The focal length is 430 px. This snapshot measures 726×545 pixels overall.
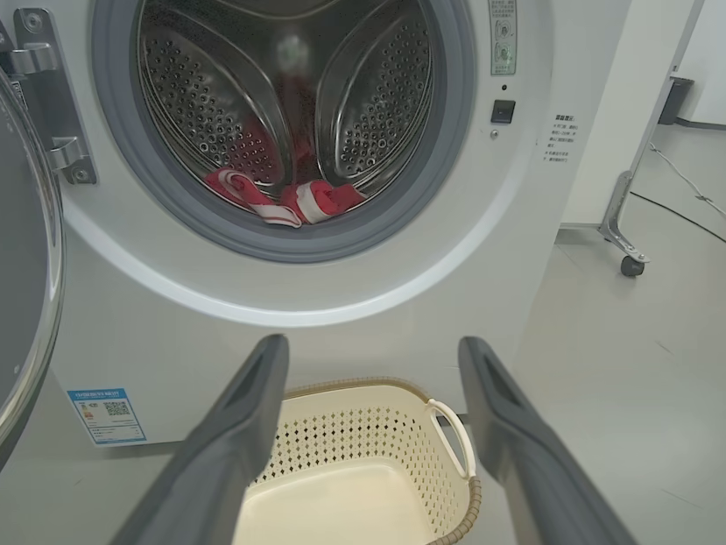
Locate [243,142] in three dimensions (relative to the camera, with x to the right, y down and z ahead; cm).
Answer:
(-19.2, -20.8, 71.0)

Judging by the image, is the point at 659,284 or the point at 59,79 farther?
the point at 659,284

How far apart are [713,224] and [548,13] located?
4.806 ft

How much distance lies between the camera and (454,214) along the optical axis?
1.489ft

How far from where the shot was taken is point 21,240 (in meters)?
0.25

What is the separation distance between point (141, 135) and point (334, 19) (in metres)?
0.38

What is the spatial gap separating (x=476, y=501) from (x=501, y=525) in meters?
0.17

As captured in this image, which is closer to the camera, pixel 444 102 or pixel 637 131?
pixel 444 102

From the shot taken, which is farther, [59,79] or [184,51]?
[184,51]

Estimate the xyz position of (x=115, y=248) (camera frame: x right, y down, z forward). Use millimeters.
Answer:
(-237, -22, 417)

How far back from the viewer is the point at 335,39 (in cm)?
65.0

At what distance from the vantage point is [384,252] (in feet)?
1.53

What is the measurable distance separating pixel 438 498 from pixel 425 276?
259mm

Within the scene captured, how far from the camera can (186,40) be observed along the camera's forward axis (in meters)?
0.62

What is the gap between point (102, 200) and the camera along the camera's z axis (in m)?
0.40

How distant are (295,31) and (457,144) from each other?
0.38 metres

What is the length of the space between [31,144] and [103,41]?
0.518 feet

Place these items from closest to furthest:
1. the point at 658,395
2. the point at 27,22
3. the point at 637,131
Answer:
the point at 27,22 < the point at 658,395 < the point at 637,131

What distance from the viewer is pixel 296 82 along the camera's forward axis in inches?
27.19

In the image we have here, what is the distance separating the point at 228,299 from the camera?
1.535 feet

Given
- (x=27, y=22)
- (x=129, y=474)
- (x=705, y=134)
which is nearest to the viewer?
(x=27, y=22)

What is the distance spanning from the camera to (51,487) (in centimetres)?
52.1

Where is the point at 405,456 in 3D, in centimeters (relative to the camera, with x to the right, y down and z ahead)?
(5.6, 24.5, 54.6)
